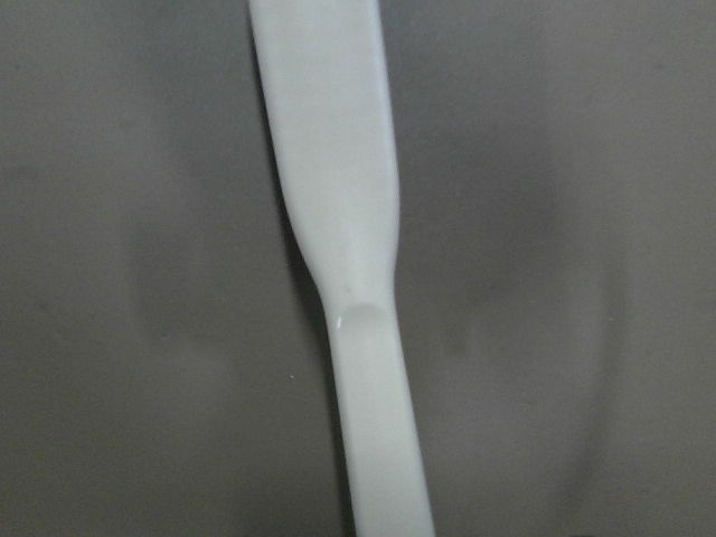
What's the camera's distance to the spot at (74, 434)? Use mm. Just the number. 233
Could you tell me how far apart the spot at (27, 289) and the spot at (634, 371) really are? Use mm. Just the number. 275
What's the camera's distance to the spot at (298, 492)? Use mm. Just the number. 240
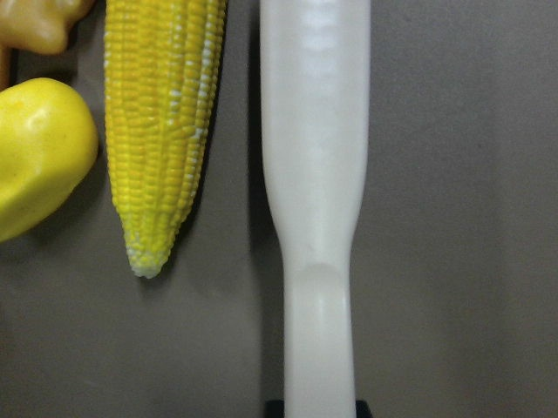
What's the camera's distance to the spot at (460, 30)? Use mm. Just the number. 189
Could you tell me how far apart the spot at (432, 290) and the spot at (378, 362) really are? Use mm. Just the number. 47
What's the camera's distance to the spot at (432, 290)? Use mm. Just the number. 202
